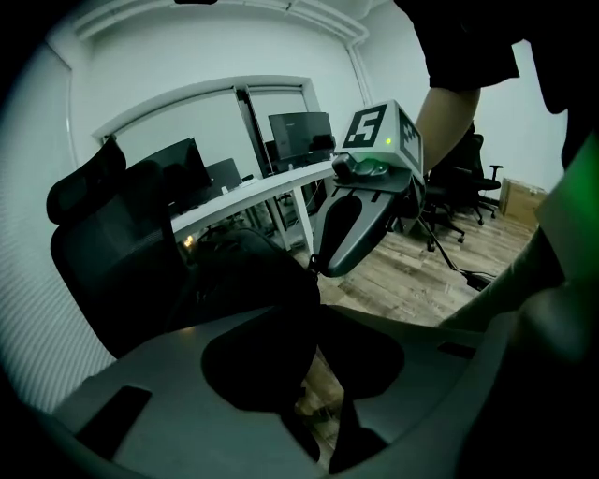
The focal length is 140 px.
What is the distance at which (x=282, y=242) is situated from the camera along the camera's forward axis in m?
1.72

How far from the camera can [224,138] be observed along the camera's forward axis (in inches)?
46.07

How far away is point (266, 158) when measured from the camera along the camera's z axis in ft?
4.92

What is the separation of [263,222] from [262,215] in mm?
97

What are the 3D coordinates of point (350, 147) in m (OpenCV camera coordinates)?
(0.059, -0.102, 0.142)

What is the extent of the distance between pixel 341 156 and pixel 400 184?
76 millimetres

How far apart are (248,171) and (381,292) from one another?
5.517ft

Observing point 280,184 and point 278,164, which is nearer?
point 280,184

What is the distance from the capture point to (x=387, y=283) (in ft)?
3.14

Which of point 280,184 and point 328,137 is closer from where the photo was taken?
point 280,184

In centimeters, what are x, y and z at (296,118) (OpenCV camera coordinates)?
(-2.6, -107.0, 107.1)

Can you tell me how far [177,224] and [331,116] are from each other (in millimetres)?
2141

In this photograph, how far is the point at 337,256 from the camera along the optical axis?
0.453 feet

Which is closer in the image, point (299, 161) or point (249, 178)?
point (249, 178)

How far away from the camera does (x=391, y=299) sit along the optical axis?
0.84 meters

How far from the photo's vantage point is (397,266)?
105.8cm

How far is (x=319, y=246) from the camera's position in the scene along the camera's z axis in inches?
6.50

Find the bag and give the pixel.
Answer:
(242, 271)
